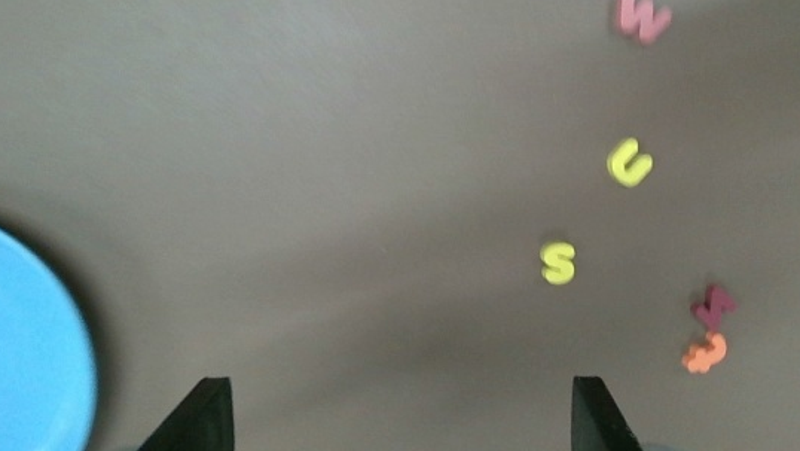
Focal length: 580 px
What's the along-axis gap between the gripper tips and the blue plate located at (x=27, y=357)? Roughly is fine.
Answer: 14 cm
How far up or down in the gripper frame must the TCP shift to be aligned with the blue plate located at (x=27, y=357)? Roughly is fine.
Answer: down: 5 cm
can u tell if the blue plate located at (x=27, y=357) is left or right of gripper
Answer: left
